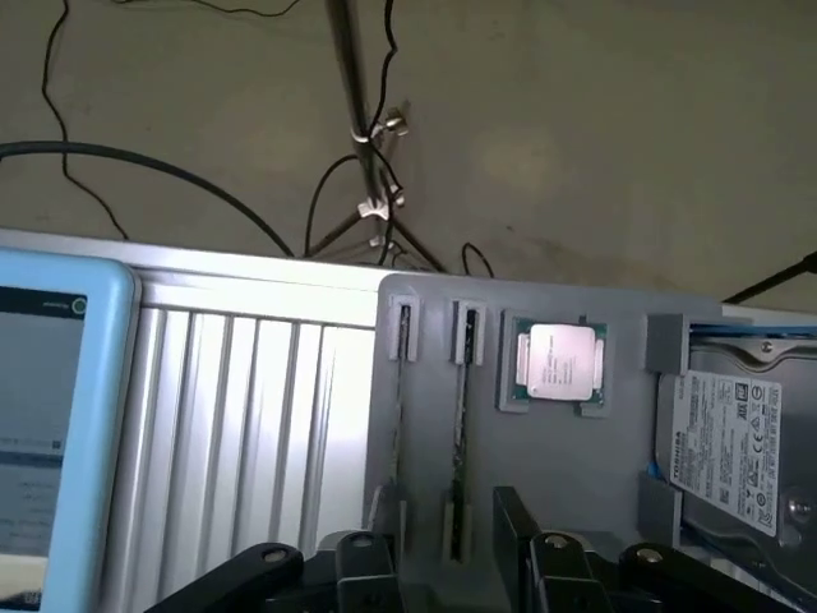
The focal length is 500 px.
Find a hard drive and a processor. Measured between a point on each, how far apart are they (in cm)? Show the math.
Hard drive: at (734, 441), depth ~ 22.4 cm
Processor: at (558, 362), depth ~ 28.2 cm
Gap across the image ~ 6.9 cm
Depth gap = 28.2 - 22.4 = 5.8 cm
Straight-line distance = sqrt(gap across the image**2 + depth gap**2) = sqrt(6.9**2 + 5.8**2) = 9.0 cm
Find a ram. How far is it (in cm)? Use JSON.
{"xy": [462, 423], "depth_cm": 28.9}
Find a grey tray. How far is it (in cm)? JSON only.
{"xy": [613, 321], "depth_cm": 29.6}
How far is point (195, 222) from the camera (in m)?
1.139
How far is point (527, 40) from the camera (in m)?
1.196
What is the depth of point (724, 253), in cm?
118.0
